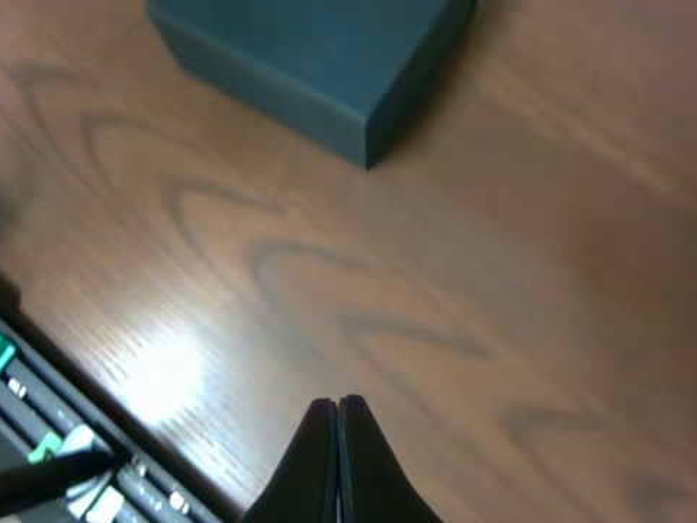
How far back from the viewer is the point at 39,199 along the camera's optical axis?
410 mm

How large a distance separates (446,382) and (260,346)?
0.472ft

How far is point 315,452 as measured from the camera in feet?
0.236

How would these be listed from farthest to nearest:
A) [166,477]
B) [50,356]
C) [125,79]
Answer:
[125,79]
[50,356]
[166,477]

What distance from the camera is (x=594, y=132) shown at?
387 mm

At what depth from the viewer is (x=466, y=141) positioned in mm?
393

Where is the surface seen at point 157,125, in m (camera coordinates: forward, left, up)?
(0.418, 0.173, 0.123)

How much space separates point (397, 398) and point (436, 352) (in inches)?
1.78

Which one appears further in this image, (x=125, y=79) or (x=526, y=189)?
(x=125, y=79)

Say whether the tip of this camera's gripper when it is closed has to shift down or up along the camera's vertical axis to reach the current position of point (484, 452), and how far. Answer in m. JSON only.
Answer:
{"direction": "down", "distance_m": 0.102}

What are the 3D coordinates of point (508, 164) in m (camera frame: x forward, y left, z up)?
(0.387, -0.130, 0.078)

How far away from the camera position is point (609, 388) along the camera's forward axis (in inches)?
13.51

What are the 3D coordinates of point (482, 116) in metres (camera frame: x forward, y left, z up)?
(0.397, -0.112, 0.121)

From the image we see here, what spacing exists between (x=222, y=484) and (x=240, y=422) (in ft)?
0.151

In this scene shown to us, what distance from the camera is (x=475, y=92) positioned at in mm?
403

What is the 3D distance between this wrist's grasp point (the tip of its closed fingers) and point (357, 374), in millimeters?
268

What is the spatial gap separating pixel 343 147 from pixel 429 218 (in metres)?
0.089

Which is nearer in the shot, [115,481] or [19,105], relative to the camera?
[115,481]

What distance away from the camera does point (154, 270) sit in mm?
387

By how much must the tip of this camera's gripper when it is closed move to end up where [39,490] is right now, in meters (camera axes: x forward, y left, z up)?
(0.180, 0.182, -0.104)

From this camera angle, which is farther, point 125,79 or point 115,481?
point 125,79

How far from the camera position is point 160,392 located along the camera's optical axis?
364 mm

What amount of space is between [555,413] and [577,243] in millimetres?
129

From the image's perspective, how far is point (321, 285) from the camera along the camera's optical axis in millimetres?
375

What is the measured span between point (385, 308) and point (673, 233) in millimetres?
226

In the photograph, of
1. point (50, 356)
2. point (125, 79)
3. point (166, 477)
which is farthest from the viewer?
point (125, 79)

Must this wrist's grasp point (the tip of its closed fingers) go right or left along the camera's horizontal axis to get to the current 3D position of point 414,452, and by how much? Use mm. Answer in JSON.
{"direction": "right", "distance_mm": 51}
